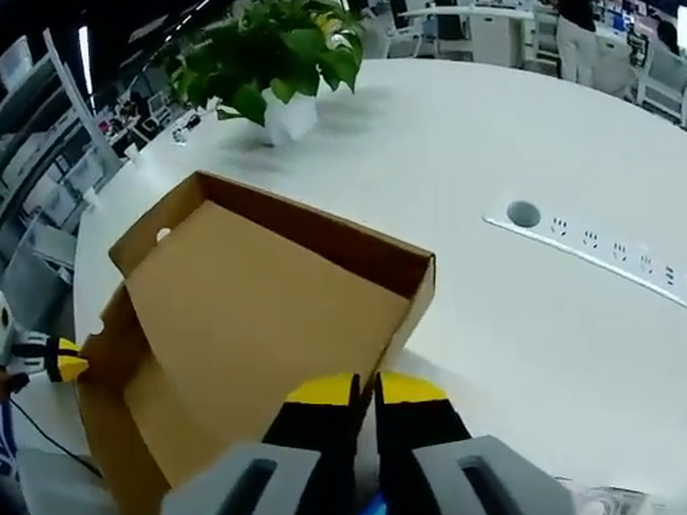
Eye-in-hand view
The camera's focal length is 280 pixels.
What's the camera depth reading for pixel column 276, row 375?
1. 1.5 inches
2. 3.0 inches
3. 6.1 inches
4. 12.2 inches
-> 3
Would pixel column 375, row 173 be farther from the viewpoint than pixel column 198, row 165?
1. Yes
2. No
-> 2
Depth reading at pixel column 450, row 35?
1. 34.1 inches
2. 227.7 inches
3. 120.9 inches
4. 64.2 inches
-> 3
How far is it from pixel column 198, row 165 over to pixel column 184, row 96?
1. 9.3 inches
2. 15.7 inches
-> 1
between pixel column 580, row 276 and pixel column 561, row 145 which is further from camera
1. pixel column 561, row 145
2. pixel column 580, row 276
-> 1
